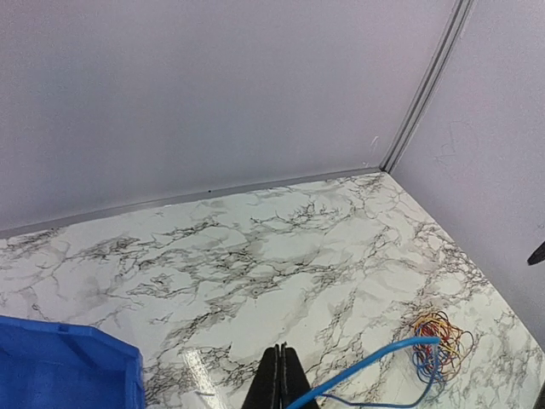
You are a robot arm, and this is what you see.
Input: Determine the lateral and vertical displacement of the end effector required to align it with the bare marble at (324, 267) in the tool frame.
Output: Right 7.9 centimetres, down 20.3 centimetres
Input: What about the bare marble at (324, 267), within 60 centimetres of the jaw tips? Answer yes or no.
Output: Yes
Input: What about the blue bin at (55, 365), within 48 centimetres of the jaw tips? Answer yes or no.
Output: Yes
